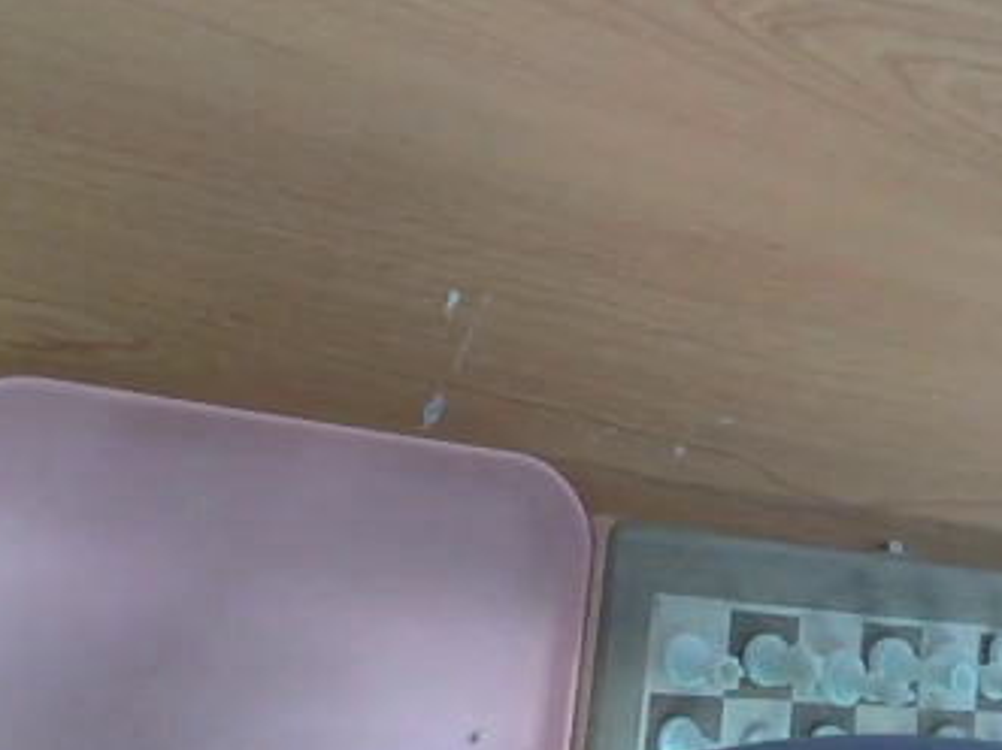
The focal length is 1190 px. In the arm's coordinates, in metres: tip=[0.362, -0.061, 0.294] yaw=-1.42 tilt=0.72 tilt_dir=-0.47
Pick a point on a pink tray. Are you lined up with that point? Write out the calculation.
Pink tray: pixel (310, 627)
Going straight down, the gripper lands at: (56, 521)
Error right in the picture ≈ 0.078 m
Error up in the picture ≈ -0.035 m
Picture right, in the arm's axes = (cos(yaw), sin(yaw)) = (cos(-1.42), sin(-1.42)) = (0.150, -0.989)
Picture up, in the arm's axes = (-sin(yaw), cos(yaw)) = (0.989, 0.150)
Move = error right × picture right + error up × picture up = 0.078 × (0.150, -0.989) + (-0.035) × (0.989, 0.150) = (-0.023, -0.082) m
Goal = tip + move = (0.362, -0.061) + (-0.023, -0.082) = (0.339, -0.143) m
Distance to move = √((-0.023)² + (-0.082)²) = 0.085 m
Lined up (within 0.02 m)? 0.085 ≥ 0.02, so no
